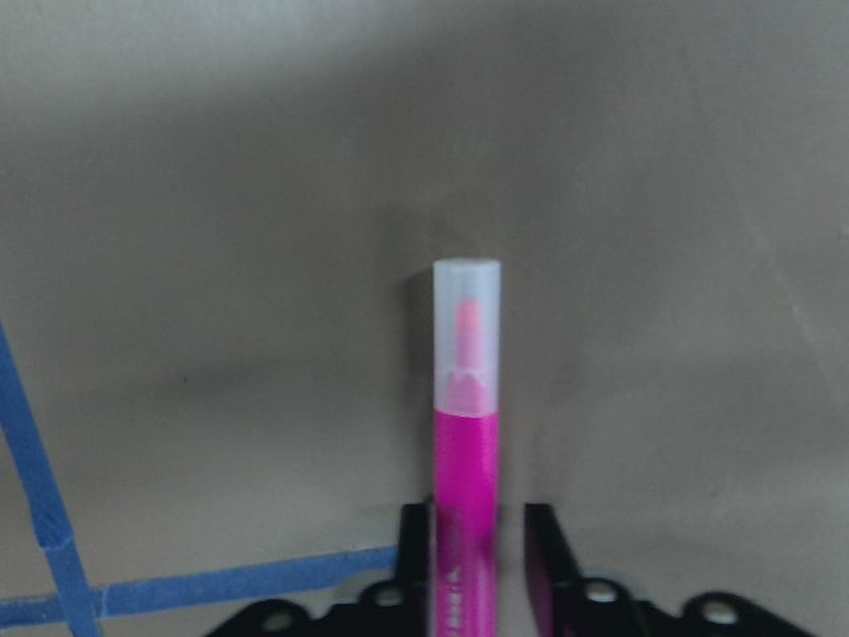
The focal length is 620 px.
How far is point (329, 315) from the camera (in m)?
0.16
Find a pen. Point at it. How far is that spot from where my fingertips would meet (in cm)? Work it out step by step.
Where the fingertips would meet: at (475, 541), depth ≈ 16.0 cm
Pen: at (467, 284), depth ≈ 13.7 cm
Ahead = object depth - fingertip depth = 13.7 - 16.0 = -2.3 cm
Right of the fingertips ≈ -0.4 cm
Down from the fingertips ≈ -6.6 cm
Distance = √(ahead² + right² + down²) = √((-2.3)² + (-0.4)² + (-6.6)²) = 7.0 cm
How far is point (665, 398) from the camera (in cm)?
15.7
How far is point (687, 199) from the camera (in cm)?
14.7
